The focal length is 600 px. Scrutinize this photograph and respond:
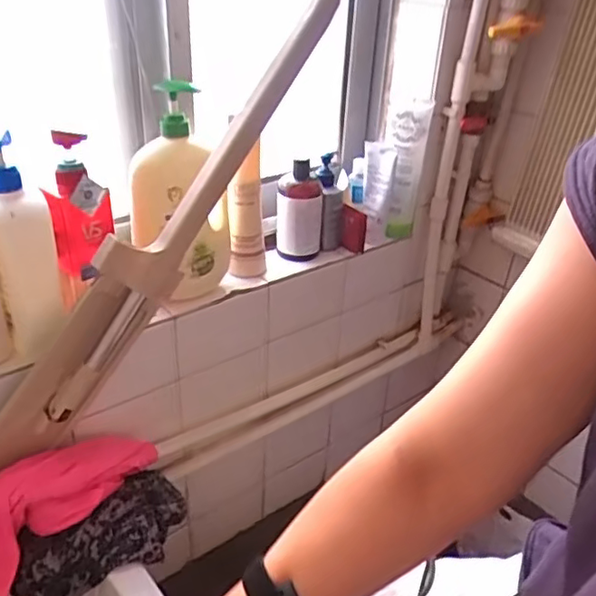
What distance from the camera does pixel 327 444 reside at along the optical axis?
1.11 m

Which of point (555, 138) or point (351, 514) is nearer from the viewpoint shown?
point (351, 514)

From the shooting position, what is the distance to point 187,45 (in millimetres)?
685

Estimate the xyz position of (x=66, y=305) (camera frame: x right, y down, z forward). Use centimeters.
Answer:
(-27.0, 0.9, 69.6)

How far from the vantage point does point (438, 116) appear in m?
0.88

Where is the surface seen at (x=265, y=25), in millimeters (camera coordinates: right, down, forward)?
(-49, -415, 909)

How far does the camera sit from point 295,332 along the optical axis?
0.91m

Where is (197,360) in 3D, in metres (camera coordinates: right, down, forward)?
(-0.138, 0.086, 0.813)

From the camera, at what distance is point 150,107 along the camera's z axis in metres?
0.78

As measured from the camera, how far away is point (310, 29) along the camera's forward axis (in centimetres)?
59.9

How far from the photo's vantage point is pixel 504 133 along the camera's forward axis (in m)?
0.95

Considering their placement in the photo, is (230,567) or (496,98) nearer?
(496,98)

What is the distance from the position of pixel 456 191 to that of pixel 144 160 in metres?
0.53

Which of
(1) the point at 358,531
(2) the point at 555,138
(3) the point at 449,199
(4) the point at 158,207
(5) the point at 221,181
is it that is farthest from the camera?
(3) the point at 449,199

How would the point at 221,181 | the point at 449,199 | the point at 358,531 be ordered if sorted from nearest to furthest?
the point at 358,531, the point at 221,181, the point at 449,199

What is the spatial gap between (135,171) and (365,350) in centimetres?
50.9

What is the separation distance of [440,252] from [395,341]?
17.5 centimetres

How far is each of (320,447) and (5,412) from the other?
600 mm

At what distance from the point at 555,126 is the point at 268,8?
0.46m

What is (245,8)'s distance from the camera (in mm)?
865

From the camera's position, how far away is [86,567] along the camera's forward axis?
0.67 m

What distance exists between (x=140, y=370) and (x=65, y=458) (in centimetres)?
13.8
